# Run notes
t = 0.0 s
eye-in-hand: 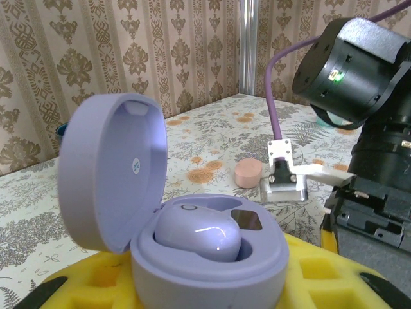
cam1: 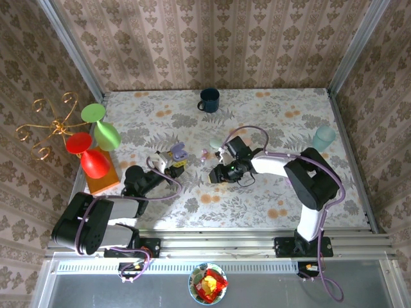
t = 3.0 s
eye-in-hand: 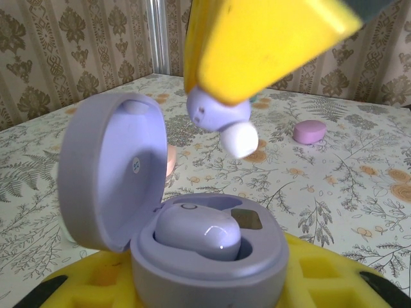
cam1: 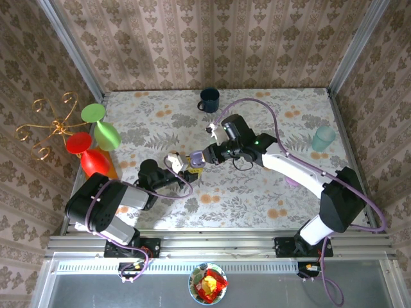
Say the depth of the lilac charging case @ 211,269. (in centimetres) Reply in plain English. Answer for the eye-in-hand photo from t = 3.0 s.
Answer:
That's 4.7 cm.
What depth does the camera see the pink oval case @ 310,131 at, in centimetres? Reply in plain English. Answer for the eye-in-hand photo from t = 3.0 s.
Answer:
I'd estimate 40.7 cm.
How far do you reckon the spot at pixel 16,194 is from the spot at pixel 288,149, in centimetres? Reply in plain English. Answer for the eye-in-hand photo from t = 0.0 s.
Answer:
roughly 41.9 cm
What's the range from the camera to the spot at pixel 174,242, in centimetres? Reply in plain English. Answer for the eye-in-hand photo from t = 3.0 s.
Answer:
Estimated at 5.5 cm.
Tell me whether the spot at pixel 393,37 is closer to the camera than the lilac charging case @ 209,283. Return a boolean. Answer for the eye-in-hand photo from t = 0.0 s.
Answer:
False
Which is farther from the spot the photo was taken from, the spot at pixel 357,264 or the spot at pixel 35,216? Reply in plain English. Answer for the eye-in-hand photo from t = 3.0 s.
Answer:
It would be the spot at pixel 35,216.
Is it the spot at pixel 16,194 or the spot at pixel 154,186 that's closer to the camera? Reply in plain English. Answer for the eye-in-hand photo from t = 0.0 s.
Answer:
The spot at pixel 154,186 is the nearer one.
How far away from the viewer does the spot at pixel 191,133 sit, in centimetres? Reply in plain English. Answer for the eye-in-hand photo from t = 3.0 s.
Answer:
45.4 cm from the camera.
